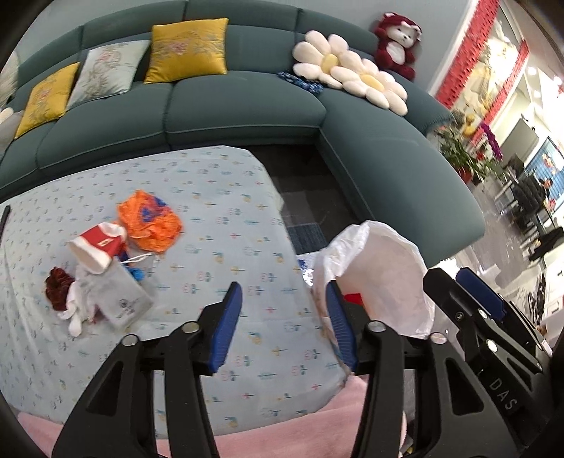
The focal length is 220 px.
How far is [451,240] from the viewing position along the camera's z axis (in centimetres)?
59.7

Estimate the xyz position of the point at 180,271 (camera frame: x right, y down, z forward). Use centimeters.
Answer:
(-15.7, 6.4, 30.4)

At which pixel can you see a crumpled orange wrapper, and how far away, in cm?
[152,220], 32.3 cm

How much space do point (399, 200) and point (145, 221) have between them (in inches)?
26.60

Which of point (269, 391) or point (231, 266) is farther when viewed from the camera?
point (231, 266)

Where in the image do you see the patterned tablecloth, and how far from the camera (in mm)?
[212, 226], 361 mm

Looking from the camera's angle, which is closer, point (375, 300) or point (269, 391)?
point (269, 391)

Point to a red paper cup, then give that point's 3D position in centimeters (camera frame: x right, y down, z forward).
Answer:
(97, 247), at (-26.8, 2.6, 22.9)

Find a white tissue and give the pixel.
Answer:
[76,314]

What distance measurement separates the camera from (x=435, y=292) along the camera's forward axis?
10.3 centimetres

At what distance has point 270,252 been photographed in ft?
1.171

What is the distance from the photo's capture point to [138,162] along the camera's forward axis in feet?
1.335

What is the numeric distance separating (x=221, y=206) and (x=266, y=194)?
0.305 ft

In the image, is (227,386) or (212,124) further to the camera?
(212,124)

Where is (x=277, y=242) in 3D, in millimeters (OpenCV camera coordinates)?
(-9, 23, 370)

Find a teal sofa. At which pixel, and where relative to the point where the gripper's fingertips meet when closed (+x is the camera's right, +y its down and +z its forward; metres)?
(247, 116), offset (-0.141, -0.483, 0.647)

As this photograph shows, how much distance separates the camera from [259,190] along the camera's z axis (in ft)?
1.406

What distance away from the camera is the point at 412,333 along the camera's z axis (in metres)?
0.306

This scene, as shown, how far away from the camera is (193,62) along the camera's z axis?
2.512 ft

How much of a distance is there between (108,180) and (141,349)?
477mm

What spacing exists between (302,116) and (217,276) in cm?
80.1

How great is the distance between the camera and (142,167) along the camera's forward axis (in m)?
0.400

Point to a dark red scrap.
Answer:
[56,287]
